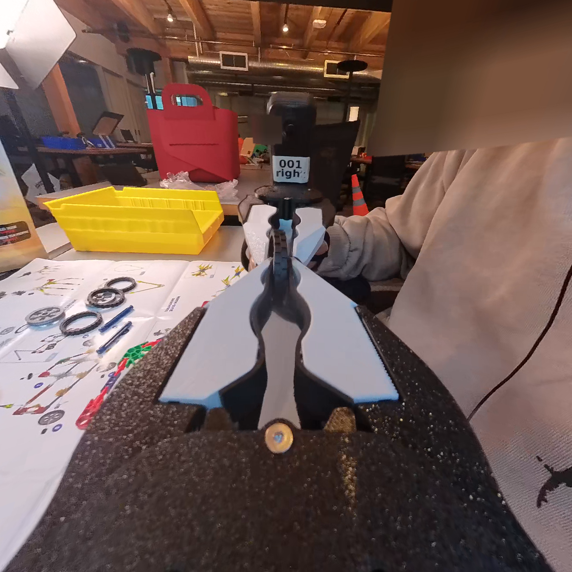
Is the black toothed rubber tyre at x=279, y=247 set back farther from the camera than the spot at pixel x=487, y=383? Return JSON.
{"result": false}
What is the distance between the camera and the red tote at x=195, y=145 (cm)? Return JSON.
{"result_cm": 94}
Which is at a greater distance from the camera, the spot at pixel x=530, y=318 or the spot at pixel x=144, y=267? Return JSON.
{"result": "spot at pixel x=144, y=267"}
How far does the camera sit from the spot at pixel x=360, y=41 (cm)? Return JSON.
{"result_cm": 470}
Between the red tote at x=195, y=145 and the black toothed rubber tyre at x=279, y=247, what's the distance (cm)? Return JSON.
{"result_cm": 102}
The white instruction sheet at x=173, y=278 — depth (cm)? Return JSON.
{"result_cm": 43}
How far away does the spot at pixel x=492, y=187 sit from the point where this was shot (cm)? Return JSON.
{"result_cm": 21}
